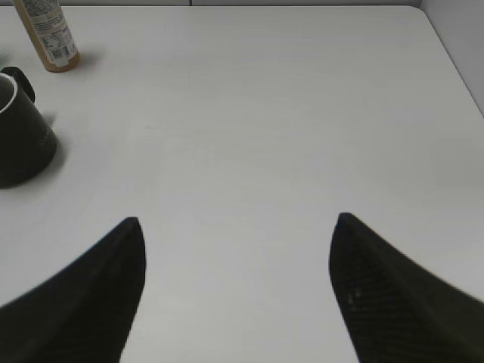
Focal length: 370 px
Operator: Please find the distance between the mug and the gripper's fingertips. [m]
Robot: Approx. 0.330 meters.
